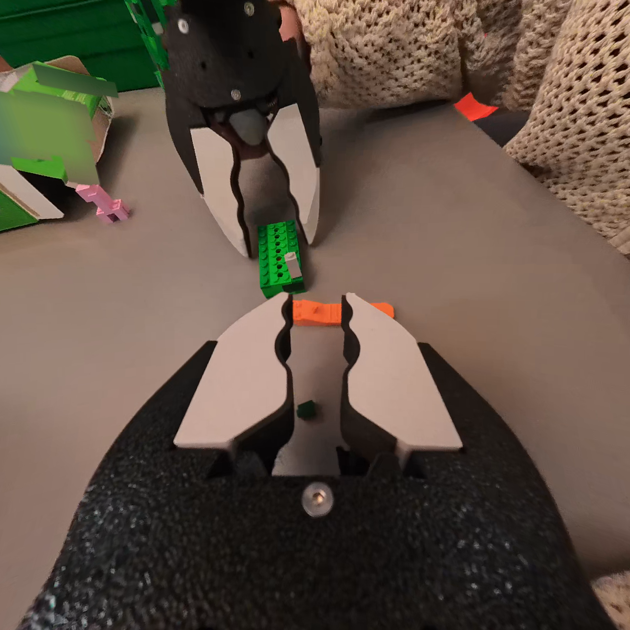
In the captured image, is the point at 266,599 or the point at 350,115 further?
the point at 350,115

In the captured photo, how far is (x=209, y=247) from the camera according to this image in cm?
24.4

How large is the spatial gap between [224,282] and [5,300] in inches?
8.38

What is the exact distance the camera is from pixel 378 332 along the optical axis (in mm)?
99

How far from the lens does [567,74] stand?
178mm

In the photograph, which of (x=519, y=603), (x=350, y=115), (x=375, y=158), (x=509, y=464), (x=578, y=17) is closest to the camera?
(x=519, y=603)

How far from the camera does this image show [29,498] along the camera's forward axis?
0.159 metres

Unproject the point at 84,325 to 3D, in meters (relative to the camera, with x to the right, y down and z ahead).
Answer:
(-0.190, 0.009, 0.218)

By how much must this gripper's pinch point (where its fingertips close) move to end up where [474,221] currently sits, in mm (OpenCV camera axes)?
(132, -68, 76)

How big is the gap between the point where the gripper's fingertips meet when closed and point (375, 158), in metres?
0.216

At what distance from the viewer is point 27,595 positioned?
0.136 meters

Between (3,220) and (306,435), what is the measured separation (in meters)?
0.393

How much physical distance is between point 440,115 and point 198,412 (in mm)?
386

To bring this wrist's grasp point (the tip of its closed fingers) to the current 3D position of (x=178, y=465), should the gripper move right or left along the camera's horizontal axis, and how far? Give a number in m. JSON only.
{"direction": "left", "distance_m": 0.031}

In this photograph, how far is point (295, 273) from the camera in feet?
0.633

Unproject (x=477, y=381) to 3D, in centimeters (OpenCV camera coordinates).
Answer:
(9.8, 4.0, 15.9)

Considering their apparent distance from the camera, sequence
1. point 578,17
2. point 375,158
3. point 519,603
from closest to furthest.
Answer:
1. point 519,603
2. point 578,17
3. point 375,158

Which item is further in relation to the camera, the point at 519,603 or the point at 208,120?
the point at 208,120

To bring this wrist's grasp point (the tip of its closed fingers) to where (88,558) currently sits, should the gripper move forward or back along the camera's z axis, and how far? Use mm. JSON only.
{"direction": "back", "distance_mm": 99}

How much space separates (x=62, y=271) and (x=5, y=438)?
149mm

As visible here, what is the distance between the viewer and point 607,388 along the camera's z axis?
14.8cm

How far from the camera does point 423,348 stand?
92 mm

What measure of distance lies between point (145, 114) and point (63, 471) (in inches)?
18.89

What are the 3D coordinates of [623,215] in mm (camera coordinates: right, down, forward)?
(207, -67, 177)

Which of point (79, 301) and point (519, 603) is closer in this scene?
point (519, 603)

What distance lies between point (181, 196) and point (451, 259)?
0.280 meters

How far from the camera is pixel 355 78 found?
25.6cm
